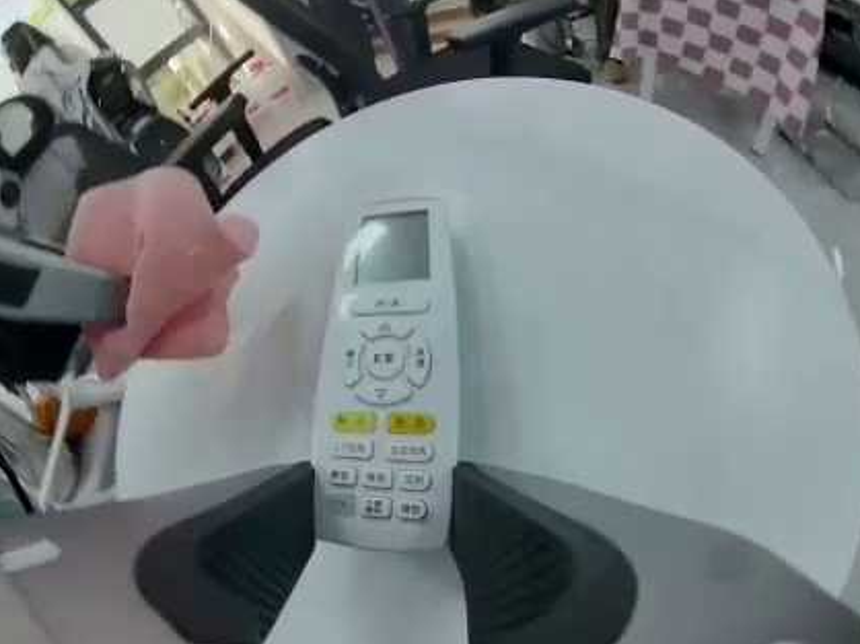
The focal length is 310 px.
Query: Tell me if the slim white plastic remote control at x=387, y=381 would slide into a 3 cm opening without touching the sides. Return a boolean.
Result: False
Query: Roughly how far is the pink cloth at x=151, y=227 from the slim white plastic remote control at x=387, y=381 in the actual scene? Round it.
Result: Approximately 13 cm.
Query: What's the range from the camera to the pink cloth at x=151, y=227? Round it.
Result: Approximately 12 cm.
